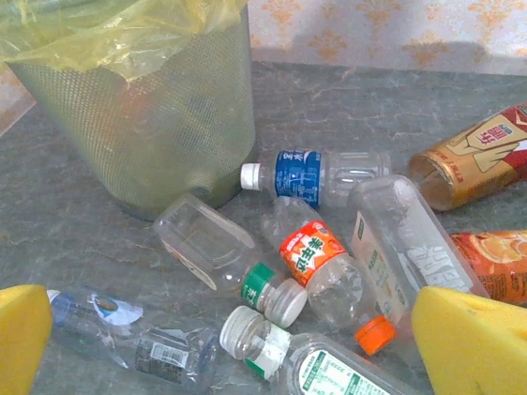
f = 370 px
Going 6 inches along the direction the fingers point: short of the brown tea bottle at (475, 156) still? True or false? -> true
Is the TCP nearer the orange cap at (375, 334) or the white-capped green-label bottle at (306, 364)? Tell me briefly. -> closer: the white-capped green-label bottle
Work out how far left or right the brown tea bottle at (475, 156) is from the claw. Report lengths in inches. Tell me briefly. -> Around 9.5 inches right.
What direction, left or right, puts the gripper in line with the orange-label bottle at (314, 256)? Answer in a sentence. -> That's right.
How far forward must the end effector still travel before its fingertips draw level with the orange-label bottle at (314, 256)? Report lengths in inches. Tell me briefly. -> Close to 7.3 inches.
Ignoring left-right and up-down, how far ahead of the fingers along the gripper's pointing direction is the orange-filled bottle at (494, 264)? Report lengths in inches. Tell me briefly. -> Looks like 6.1 inches.
How far away along the pointing direction is the blue-label bottle at (316, 173) from the gripper fingertips? Report lengths in inches. Tell me briefly. -> Roughly 10.7 inches.
